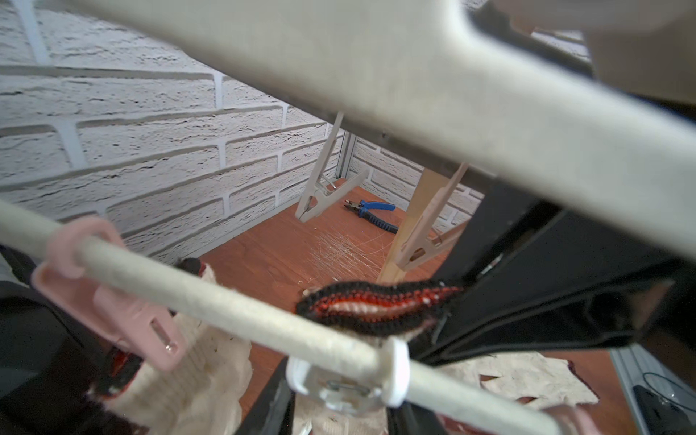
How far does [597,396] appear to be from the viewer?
15.48 inches

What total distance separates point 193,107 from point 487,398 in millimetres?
414

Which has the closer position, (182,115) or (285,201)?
(182,115)

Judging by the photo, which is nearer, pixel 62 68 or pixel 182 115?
pixel 62 68

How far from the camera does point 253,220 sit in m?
0.52

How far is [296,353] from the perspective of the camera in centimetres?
6.3

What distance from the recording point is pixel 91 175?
275 mm

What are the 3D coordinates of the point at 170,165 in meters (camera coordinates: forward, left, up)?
(0.343, 0.242, 0.078)

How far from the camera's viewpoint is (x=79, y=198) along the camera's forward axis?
274mm

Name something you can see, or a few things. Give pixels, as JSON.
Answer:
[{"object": "white clip", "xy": [345, 383]}]

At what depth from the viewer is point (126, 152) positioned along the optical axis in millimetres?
293

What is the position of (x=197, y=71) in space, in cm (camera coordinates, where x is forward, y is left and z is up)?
(32.3, 19.2, 18.9)

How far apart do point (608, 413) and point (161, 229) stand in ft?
2.43

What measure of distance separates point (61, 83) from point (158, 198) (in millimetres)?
150

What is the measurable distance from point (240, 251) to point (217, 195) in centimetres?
10.0

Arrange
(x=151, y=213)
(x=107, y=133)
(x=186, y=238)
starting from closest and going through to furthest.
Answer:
(x=107, y=133), (x=151, y=213), (x=186, y=238)

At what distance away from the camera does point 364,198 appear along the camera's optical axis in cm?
69.8

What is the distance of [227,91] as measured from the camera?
0.37 metres
